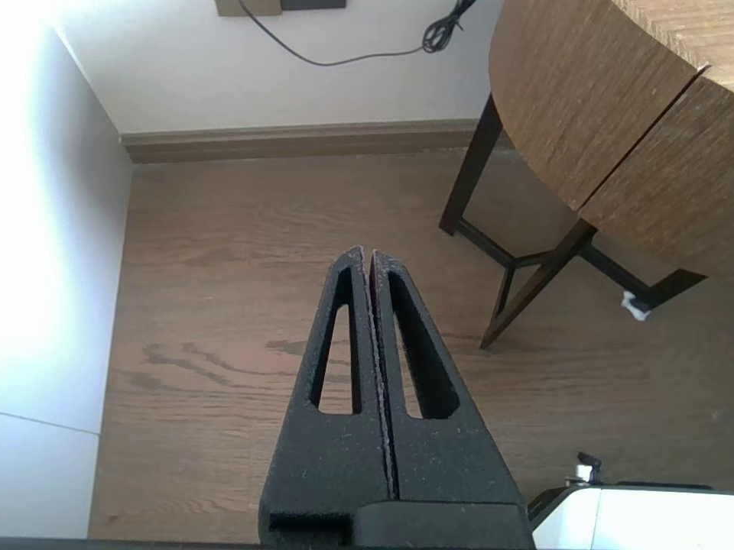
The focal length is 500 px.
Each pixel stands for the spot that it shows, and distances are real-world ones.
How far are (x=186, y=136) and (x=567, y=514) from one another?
87.0 cm

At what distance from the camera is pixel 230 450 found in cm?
79.0

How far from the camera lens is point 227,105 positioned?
0.880 meters

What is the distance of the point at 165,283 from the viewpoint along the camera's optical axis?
0.896m

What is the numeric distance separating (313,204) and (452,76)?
13.47 inches

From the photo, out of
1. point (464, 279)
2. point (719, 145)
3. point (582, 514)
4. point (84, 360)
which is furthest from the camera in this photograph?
point (464, 279)

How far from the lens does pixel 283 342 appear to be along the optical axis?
864 mm

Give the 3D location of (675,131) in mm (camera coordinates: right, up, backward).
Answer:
(196, 92, -333)

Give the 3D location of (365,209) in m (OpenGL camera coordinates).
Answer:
(-0.006, 0.128, -0.981)

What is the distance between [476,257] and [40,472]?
77.7cm

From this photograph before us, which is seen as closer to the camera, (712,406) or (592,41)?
(592,41)

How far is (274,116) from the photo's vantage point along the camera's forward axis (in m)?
0.926

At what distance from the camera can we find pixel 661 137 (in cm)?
34.3

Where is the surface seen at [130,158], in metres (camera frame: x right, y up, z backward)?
(-0.481, 0.237, -0.971)

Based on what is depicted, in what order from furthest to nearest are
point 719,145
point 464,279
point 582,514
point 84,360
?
point 464,279, point 84,360, point 582,514, point 719,145

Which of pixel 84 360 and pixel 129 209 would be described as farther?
pixel 129 209

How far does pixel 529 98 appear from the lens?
1.389 feet

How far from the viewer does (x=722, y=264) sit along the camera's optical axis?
399 mm

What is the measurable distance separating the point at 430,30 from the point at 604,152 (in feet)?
1.590

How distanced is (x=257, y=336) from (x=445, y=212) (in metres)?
0.402

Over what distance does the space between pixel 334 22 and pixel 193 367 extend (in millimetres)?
602

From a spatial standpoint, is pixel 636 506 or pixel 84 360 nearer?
pixel 636 506

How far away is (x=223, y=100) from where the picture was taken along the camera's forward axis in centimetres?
87.1
